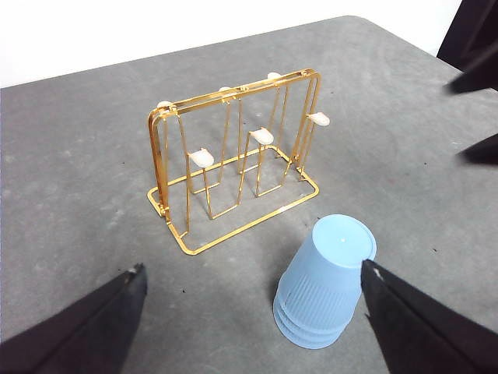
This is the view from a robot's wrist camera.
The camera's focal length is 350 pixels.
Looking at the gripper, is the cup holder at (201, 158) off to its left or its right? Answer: Left
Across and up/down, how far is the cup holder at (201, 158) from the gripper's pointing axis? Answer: 5.5 centimeters to the left, 2.6 centimeters down
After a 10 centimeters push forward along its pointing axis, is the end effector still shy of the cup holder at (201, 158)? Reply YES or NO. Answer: YES
